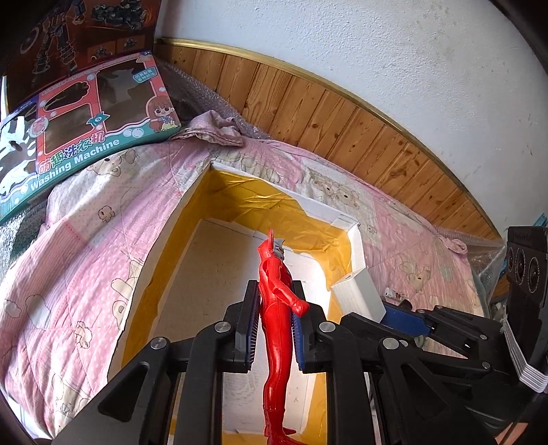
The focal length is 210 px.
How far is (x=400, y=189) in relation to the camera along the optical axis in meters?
0.595

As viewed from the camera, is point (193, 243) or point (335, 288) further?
point (193, 243)

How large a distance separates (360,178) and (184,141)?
1.670ft

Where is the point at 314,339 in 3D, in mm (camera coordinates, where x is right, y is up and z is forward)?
(16, -43, 76)

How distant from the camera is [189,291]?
261 millimetres

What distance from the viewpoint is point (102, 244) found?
24.6cm

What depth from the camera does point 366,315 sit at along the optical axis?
0.423 ft

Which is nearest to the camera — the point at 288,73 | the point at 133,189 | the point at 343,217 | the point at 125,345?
the point at 125,345

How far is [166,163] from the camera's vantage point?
0.370m

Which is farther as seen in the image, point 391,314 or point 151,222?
point 151,222

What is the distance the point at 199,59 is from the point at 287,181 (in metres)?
0.429

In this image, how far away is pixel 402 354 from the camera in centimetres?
5.7

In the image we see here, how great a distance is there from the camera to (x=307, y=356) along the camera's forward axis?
6.8 centimetres

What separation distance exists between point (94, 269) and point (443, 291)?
84.5cm

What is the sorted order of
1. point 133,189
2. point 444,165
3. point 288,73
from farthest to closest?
point 444,165 → point 288,73 → point 133,189

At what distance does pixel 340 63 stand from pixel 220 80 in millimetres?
317

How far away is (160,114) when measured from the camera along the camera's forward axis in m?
0.339

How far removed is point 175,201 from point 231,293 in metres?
0.190

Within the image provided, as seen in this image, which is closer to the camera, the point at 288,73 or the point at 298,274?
the point at 298,274

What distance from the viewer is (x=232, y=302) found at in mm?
277

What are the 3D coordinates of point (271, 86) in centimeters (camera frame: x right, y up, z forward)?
(-0.6, 37.8, 44.9)

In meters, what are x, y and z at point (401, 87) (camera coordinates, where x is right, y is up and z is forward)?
(0.329, 0.374, 0.372)

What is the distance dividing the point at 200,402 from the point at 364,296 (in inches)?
4.82
